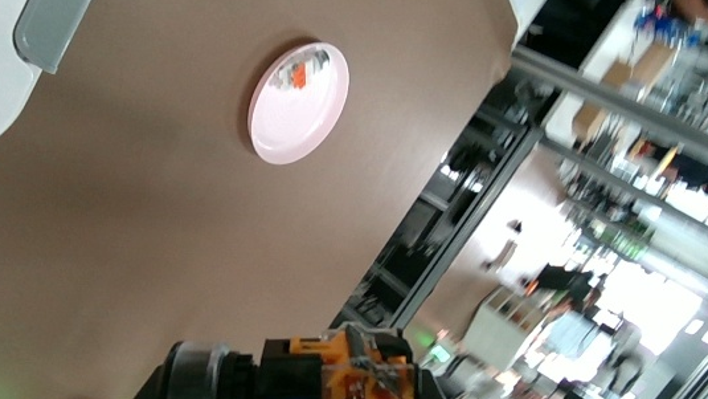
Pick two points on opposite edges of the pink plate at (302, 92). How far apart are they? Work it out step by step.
True size ≈ 18.0 cm
Opposite edges: (268, 160), (326, 44)
Size in pixels = √((326 - 268)² + (160 - 44)²) = 130 px
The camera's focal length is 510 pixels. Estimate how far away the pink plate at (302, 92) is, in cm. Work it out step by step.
Distance = focal length × true size / size in pixels = 510 × 18.0 / 130 = 70.6 cm
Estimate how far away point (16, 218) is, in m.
0.519
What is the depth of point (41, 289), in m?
0.595
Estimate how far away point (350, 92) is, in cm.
81.9
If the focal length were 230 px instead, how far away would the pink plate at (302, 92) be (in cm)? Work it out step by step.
Distance = focal length × true size / size in pixels = 230 × 18.0 / 130 = 31.8 cm
